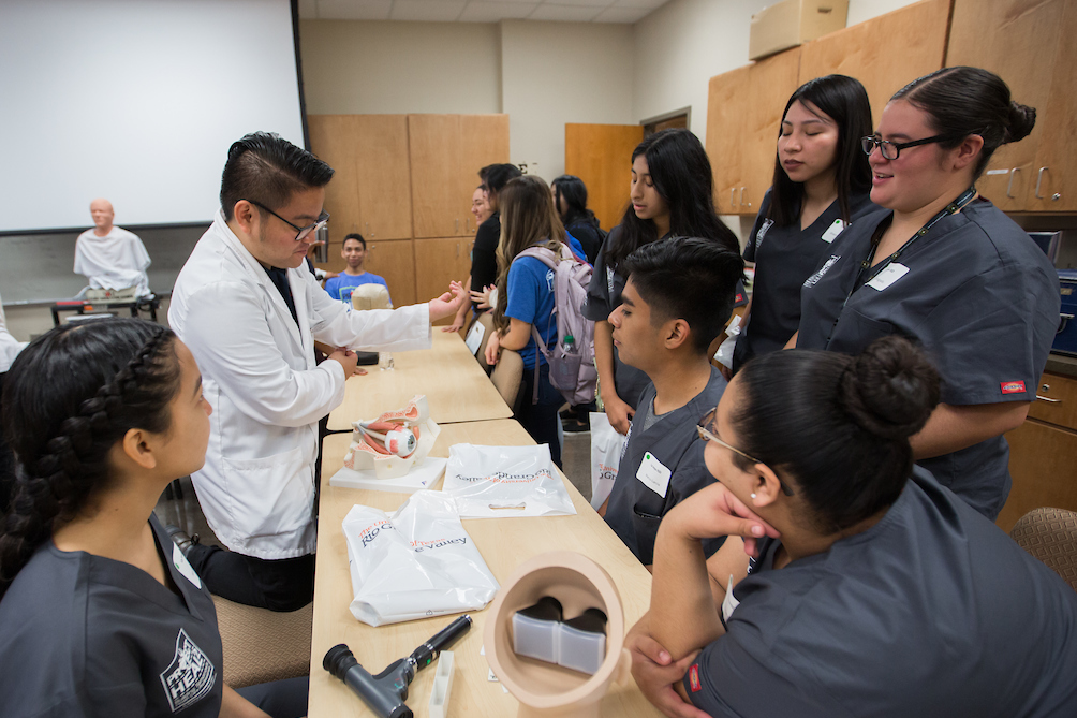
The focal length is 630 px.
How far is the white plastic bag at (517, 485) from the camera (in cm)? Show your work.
Endpoints: (442, 486), (565, 486)
True size ≈ 31.2 cm
Size in pixels = 565 - 442 = 123 px
Distance from the camera = focal length × true size / size in pixels = 630 × 31.2 / 123 = 159.8 cm
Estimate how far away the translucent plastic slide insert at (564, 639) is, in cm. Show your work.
Endpoints: (511, 620), (606, 644)
True size ≈ 12.0 cm
Size in pixels = √((606 - 511)² + (644 - 620)²) = 98 px
Distance from the camera = focal length × true size / size in pixels = 630 × 12.0 / 98 = 77.1 cm
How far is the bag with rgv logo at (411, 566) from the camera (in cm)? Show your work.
Endpoints: (350, 608), (498, 584)
True size ≈ 28.9 cm
Size in pixels = √((498 - 350)² + (608 - 584)²) = 150 px
Distance from the camera = focal length × true size / size in pixels = 630 × 28.9 / 150 = 121.4 cm
